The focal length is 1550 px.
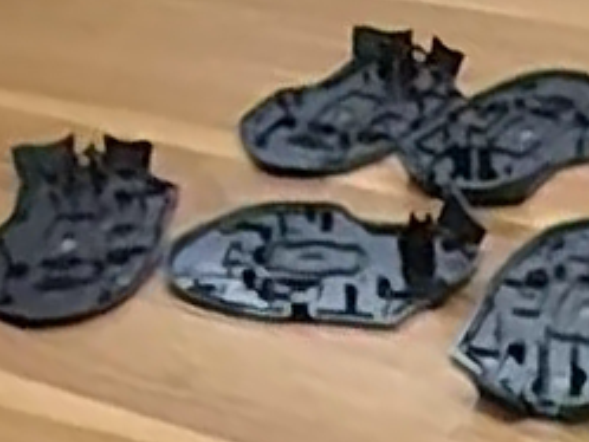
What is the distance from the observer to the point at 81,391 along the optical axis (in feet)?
1.78

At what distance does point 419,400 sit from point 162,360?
9.4 cm

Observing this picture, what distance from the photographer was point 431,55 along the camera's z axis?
71.1cm

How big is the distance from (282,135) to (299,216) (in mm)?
70

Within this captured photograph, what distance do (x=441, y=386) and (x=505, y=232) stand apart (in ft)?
0.28

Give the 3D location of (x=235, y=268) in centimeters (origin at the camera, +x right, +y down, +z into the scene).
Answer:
(-2.2, 1.8, 58.7)

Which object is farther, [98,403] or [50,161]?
[50,161]

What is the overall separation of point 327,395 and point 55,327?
0.365 ft

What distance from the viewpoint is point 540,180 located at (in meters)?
0.62

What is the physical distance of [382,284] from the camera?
22.43 inches

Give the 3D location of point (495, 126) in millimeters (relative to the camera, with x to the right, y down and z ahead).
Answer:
(86, -40, 657)

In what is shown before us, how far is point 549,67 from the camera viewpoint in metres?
0.70

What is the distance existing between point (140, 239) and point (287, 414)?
12.2 cm

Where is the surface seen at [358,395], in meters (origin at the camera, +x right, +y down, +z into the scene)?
(0.022, 0.059, 0.527)

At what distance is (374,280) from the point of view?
22.52 inches

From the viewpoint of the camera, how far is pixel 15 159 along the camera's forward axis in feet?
2.16

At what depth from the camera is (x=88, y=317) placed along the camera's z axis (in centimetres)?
57.9

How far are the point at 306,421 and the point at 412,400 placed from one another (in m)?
0.04

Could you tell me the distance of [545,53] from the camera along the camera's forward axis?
0.71 m
